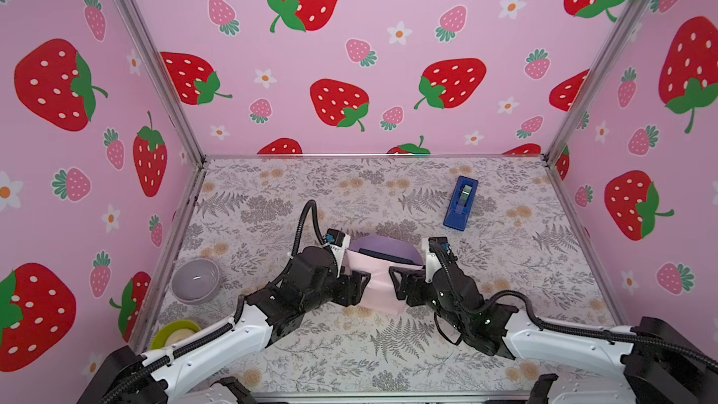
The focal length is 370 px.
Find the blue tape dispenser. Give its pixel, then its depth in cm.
(460, 204), 104.5 cm
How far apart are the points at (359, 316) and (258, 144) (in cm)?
66.1
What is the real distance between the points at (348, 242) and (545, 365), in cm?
52.6
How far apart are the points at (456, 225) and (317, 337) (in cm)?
48.3
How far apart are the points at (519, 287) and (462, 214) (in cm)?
23.3
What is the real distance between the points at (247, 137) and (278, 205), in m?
0.273
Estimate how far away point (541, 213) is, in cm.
110.0
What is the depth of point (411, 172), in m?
1.207
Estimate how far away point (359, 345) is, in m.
0.857
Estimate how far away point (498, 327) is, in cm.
61.0
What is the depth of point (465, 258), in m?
1.004
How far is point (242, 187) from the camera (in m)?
1.159
